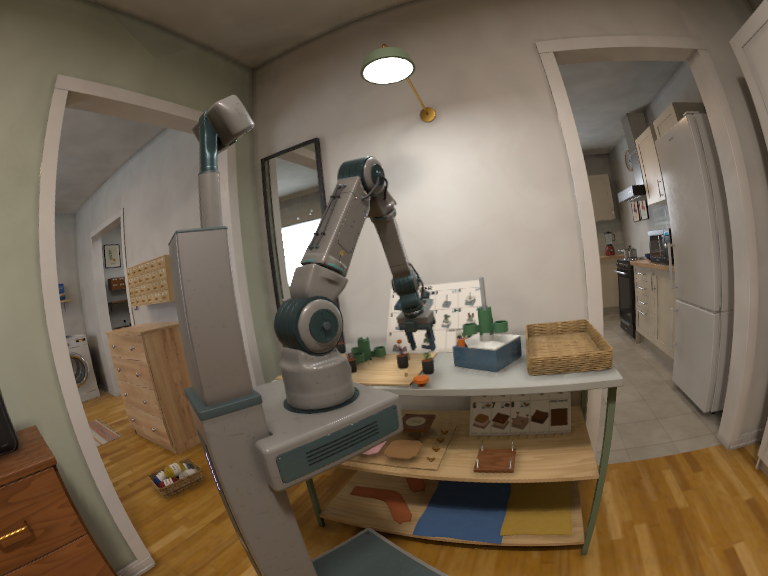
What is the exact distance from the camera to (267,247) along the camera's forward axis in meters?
1.923

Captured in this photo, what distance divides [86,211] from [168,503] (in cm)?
401.2

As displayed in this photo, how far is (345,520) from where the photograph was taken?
1.233m

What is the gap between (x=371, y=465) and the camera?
1.161 metres

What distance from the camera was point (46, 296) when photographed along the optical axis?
30.65 inches

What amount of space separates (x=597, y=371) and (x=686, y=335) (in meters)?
1.682

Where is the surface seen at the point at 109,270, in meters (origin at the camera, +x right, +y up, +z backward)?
(-4.229, 0.270, -4.020)

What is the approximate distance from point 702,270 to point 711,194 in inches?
18.23

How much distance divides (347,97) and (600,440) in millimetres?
2419

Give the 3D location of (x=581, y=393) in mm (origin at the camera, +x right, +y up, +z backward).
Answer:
(880, -470, -1283)

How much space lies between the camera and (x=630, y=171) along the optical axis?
3.723 m

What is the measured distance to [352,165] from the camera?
2.500 ft

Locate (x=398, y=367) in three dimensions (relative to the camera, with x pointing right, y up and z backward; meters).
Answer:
(0.051, -0.279, -1.165)

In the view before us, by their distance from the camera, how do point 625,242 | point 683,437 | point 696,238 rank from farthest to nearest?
point 625,242, point 696,238, point 683,437

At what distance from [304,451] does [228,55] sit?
7.300ft

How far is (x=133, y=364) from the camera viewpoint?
201.3 centimetres

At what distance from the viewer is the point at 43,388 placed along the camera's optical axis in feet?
2.381

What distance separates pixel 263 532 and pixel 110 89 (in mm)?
1730

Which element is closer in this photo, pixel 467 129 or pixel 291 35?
pixel 467 129

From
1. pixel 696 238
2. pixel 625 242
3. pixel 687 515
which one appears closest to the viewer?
pixel 687 515

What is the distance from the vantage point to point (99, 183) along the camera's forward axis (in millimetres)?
2861

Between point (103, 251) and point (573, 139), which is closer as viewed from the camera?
point (573, 139)

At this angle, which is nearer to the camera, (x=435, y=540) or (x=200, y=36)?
(x=435, y=540)
